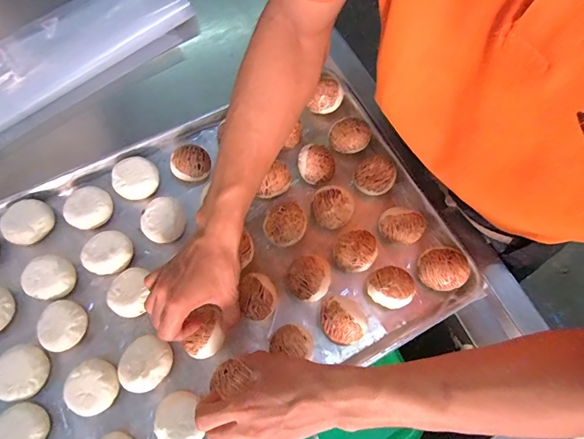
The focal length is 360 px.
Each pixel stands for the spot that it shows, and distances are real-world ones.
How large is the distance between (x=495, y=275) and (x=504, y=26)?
33.9 cm

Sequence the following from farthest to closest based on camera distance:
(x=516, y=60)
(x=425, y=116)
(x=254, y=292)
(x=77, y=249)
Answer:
(x=77, y=249)
(x=254, y=292)
(x=425, y=116)
(x=516, y=60)

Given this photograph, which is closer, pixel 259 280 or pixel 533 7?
pixel 533 7

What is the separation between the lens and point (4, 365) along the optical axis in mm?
398

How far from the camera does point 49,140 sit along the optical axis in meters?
0.541

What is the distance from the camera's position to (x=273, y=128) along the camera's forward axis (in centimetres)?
38.1

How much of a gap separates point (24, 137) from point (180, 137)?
22.8 cm

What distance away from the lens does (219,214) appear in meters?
0.374

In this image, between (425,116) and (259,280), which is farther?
(259,280)

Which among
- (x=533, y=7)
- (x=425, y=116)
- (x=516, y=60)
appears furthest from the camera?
(x=425, y=116)

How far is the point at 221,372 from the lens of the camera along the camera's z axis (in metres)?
0.398

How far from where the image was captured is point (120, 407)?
1.375 ft

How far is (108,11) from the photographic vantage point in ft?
1.987

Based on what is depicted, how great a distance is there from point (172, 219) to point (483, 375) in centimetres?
36.9

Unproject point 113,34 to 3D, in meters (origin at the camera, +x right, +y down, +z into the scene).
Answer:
(-0.288, -0.299, 0.588)

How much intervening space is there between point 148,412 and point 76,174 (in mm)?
321

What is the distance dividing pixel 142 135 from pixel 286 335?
420 mm

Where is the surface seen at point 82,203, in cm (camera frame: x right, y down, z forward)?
(-27.2, -2.1, 47.2)

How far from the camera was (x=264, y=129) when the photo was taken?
0.376m

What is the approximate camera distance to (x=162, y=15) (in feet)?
2.001

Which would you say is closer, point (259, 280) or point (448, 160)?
point (448, 160)

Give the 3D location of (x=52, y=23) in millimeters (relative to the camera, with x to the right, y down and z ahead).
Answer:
(-398, -326, 607)

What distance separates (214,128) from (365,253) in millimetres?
286
